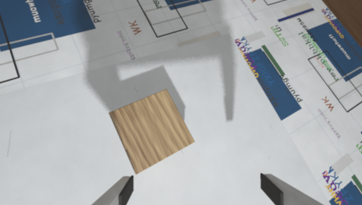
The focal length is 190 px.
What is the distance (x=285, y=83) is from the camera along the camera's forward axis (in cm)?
25.4

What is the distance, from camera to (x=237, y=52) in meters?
0.253

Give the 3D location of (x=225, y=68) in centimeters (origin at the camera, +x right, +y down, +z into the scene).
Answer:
(5.7, -4.3, 24.1)

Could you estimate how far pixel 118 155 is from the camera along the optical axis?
0.598 feet

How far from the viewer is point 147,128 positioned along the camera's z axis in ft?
0.480

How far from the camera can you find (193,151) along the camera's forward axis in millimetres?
198

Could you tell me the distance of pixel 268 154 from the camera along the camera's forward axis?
0.705 feet

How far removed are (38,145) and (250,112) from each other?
221mm

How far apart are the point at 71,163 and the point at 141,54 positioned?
132 millimetres

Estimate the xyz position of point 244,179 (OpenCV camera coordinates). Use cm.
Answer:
(6.6, 8.0, 20.0)

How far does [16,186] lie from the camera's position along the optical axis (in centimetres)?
15.9

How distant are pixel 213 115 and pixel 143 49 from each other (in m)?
0.113

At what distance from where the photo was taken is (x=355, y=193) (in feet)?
0.727

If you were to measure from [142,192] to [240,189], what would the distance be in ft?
0.319

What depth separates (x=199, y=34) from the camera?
0.251m

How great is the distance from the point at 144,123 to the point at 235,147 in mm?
112

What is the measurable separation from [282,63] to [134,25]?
0.206 m

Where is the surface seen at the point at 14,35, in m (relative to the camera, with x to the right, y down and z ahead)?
(-0.175, -0.071, 0.199)
